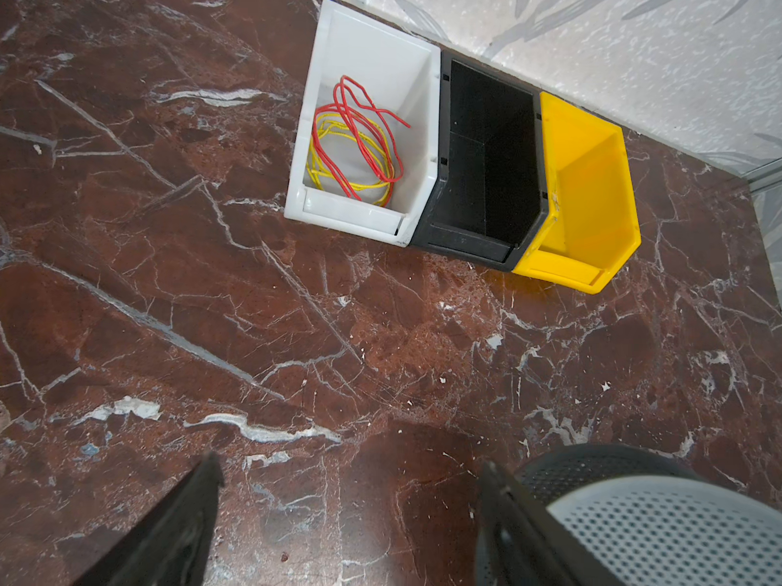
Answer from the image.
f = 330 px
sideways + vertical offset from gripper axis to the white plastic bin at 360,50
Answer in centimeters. Right: 1.8 cm and up: 14.2 cm
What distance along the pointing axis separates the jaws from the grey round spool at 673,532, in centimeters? Around 4.5 cm
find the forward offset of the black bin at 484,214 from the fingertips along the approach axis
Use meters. Around 0.325 m
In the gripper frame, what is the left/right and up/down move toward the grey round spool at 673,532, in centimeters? Right: 18.5 cm and down: 10.9 cm
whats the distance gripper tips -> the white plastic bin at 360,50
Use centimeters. Around 36.0 cm
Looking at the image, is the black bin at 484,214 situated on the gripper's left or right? Right
